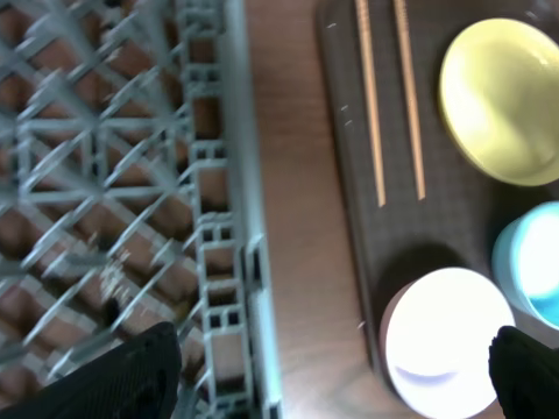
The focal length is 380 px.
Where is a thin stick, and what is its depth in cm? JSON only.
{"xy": [363, 19], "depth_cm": 37.8}
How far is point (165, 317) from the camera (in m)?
0.289
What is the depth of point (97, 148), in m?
0.286
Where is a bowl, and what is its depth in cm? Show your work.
Pixel: (514, 109)
Edge pixels: (481, 21), (544, 182)
Size in pixels = √((544 − 481)² + (182 − 21)²) = 173 px
Physical size ≈ 18.3 cm
Depth = focal length × physical size / size in pixels = 380 × 18.3 / 173 = 40.2 cm
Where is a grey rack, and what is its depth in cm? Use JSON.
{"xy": [63, 174], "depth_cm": 27.7}
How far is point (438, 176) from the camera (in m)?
0.377
